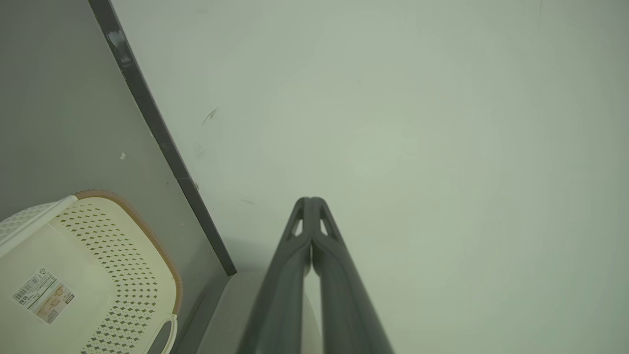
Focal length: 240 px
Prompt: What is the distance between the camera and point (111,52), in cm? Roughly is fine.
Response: 49 cm

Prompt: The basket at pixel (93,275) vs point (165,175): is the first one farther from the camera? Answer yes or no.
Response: No

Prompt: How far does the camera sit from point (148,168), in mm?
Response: 575 mm

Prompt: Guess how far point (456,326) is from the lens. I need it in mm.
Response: 871 mm

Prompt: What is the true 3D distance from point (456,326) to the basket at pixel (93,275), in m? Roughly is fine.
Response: 1.11 m

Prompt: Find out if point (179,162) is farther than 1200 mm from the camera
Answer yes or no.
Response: No

